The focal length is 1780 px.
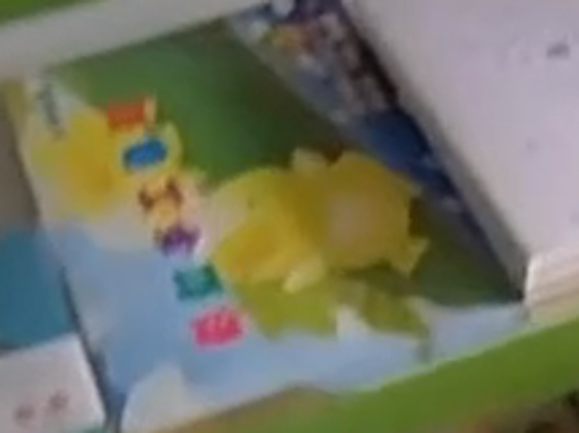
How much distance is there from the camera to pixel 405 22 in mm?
897

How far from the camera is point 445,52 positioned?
867 millimetres

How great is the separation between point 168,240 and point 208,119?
0.263ft

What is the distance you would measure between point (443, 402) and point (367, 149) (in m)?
0.145

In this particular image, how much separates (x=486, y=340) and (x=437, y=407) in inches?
1.52

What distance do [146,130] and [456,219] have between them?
172mm

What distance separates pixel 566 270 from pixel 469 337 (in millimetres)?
53

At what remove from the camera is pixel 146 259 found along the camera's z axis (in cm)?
84.1

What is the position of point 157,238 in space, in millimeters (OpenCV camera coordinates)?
(-61, 10, 850)

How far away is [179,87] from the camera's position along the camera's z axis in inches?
36.10

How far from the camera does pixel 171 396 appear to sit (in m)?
0.774

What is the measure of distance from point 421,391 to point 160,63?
24.3cm

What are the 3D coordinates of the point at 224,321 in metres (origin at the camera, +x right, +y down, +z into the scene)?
(-0.028, 0.047, 0.799)

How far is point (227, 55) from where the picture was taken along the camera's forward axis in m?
0.933

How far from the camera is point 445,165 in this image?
845 mm

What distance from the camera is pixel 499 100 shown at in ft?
2.753

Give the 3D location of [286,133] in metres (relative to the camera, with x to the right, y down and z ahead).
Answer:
(-0.001, -0.042, 0.896)

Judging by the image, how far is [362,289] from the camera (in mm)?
794
